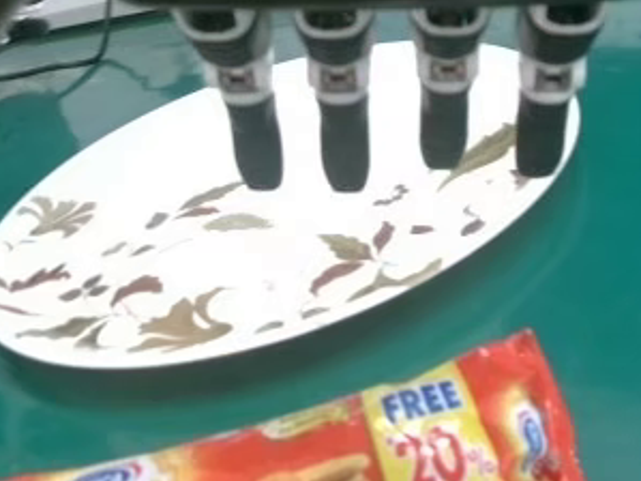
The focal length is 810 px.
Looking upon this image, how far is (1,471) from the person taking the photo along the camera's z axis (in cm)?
26.1

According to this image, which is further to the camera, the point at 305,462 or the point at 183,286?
the point at 183,286

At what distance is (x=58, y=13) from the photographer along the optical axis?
88.2 cm

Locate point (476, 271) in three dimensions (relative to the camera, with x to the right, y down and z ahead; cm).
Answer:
(5.6, 1.1, 28.6)

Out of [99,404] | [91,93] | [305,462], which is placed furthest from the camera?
[91,93]

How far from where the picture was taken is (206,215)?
37.3 centimetres

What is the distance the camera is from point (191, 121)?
46.8 centimetres

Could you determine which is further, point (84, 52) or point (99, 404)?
point (84, 52)

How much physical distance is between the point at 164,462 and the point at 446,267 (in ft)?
0.44

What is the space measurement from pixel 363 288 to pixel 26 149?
1.165 feet

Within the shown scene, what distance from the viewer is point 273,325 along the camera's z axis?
0.28 meters

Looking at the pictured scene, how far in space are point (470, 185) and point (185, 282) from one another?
0.12m

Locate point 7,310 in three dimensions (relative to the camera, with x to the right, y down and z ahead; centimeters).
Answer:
(-13.5, 3.0, 33.4)

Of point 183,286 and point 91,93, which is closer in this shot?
point 183,286

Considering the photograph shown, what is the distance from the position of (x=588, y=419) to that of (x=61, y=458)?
0.553ft

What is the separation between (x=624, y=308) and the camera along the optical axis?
247mm

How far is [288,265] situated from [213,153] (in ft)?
0.44

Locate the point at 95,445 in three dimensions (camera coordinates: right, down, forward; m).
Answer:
(-0.075, 0.068, 0.260)

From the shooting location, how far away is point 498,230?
277 millimetres

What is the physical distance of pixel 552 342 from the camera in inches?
9.61

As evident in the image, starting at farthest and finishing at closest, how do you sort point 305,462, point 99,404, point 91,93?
point 91,93
point 99,404
point 305,462

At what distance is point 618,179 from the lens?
312 millimetres

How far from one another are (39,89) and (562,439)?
0.63 metres
